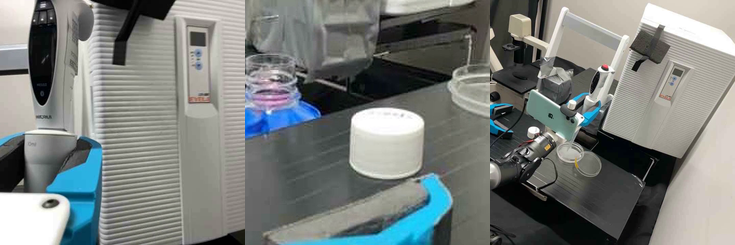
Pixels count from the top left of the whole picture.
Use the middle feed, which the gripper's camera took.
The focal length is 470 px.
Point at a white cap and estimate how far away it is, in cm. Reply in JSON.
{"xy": [387, 142], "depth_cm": 23.4}
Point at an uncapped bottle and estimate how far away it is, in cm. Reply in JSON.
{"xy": [266, 107], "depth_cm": 31.5}
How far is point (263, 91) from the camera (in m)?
0.318
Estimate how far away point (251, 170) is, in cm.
24.3
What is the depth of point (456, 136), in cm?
29.8
